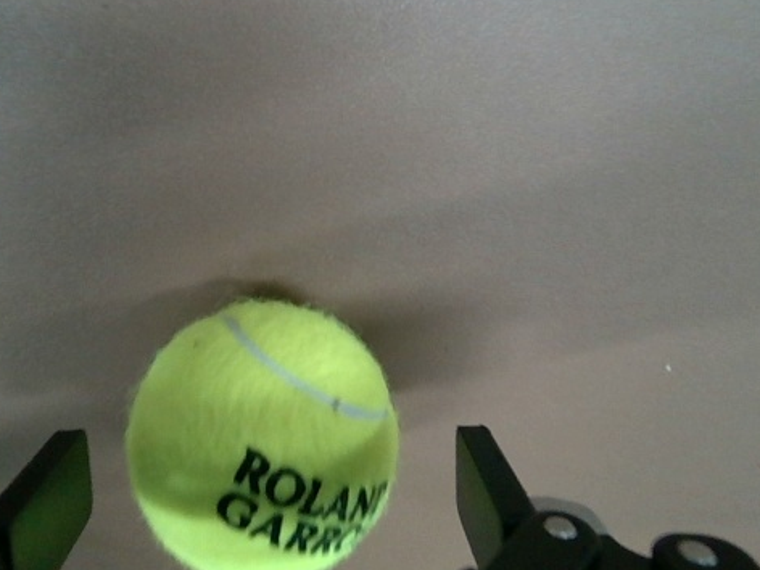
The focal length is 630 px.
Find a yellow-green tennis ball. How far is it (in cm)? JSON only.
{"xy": [263, 440], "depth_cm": 13.3}
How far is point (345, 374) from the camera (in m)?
0.148
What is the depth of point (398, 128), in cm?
16.4
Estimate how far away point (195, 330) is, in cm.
15.5
